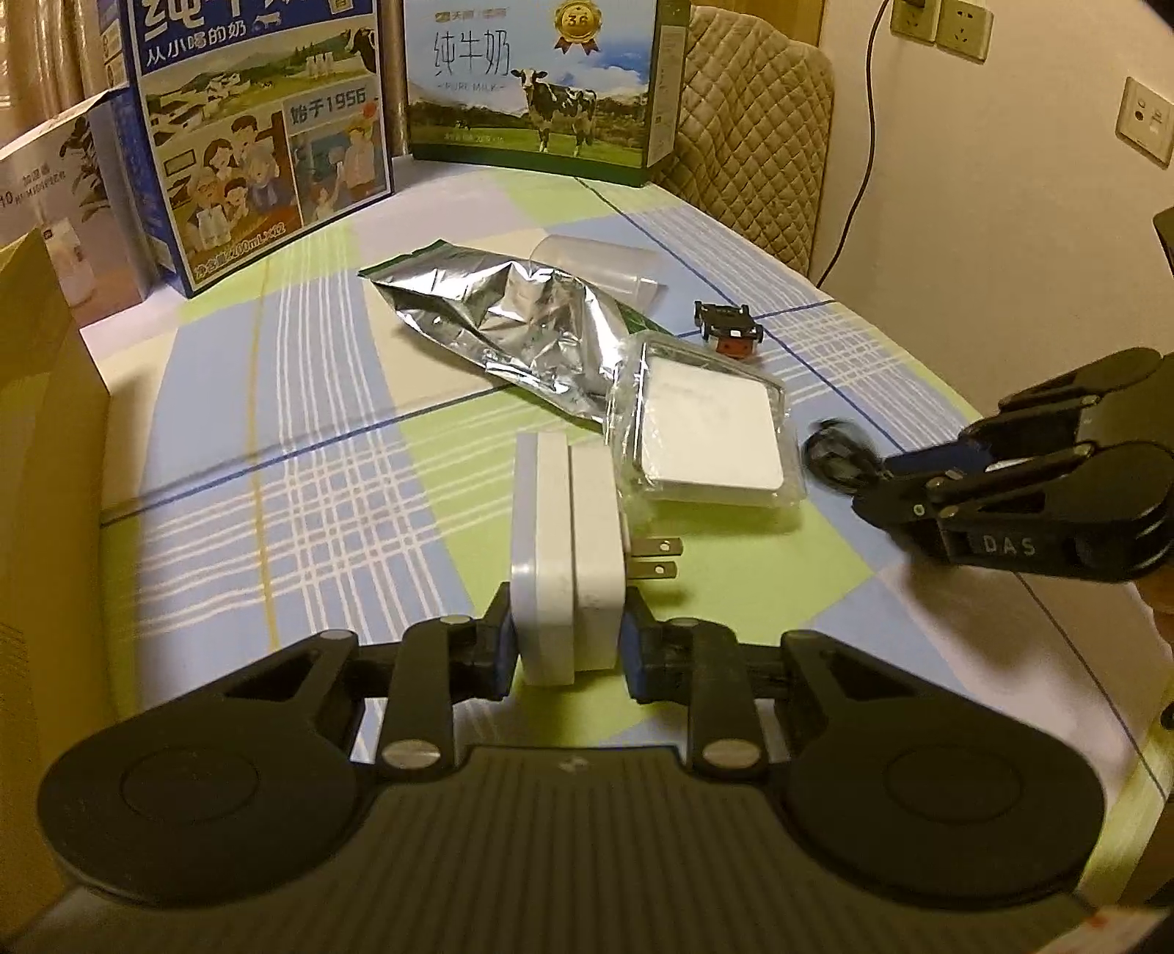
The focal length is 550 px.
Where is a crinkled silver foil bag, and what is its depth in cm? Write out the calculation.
Location: (523, 319)
Endpoints: (472, 363), (529, 261)
Size in pixels = √((529 − 472)² + (363 − 261)²) = 117 px
Actual size ≈ 5.9 cm
Distance from the camera = focal length × actual size ÷ size in pixels = 550 × 5.9 ÷ 117 = 27.7 cm
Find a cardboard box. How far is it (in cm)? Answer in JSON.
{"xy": [572, 87], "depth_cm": 42.7}
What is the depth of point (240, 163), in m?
0.315
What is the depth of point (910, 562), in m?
0.204
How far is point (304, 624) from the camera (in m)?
0.180
